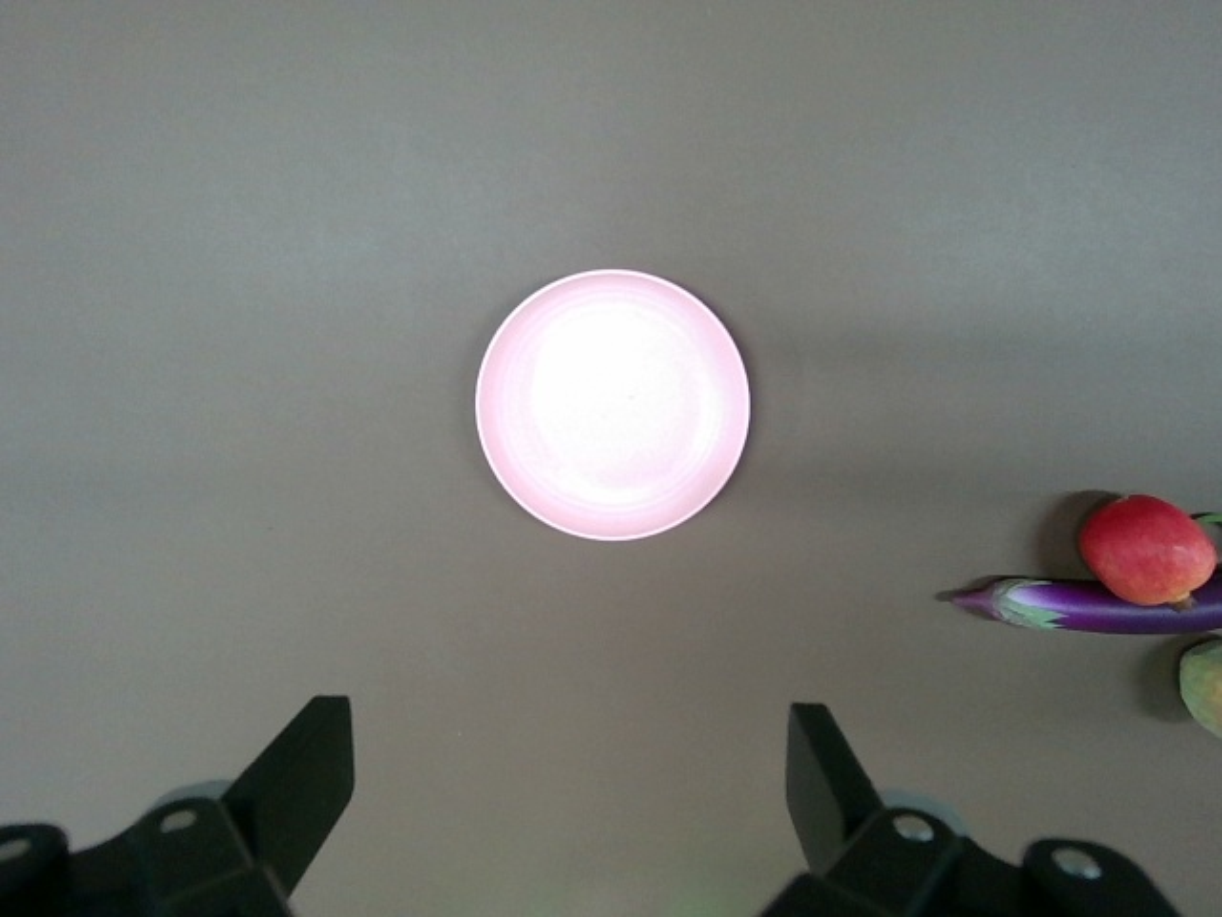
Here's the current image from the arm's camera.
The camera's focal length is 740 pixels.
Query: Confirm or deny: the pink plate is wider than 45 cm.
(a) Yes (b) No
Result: (b)
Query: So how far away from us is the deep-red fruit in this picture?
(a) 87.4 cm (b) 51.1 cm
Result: (b)
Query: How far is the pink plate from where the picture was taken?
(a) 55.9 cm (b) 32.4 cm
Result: (a)
